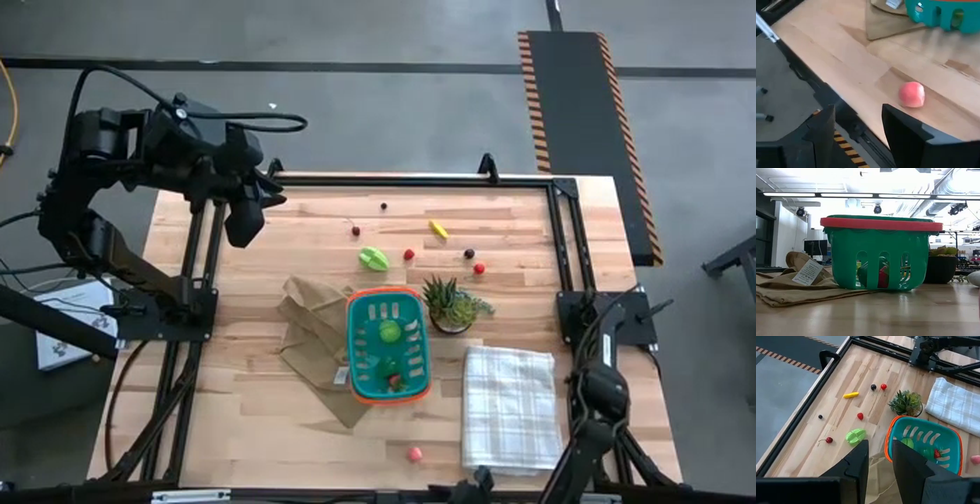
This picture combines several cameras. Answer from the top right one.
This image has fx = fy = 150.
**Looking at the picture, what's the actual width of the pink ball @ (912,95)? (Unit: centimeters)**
3.0 centimeters

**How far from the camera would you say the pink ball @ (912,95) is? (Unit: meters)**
0.178 meters

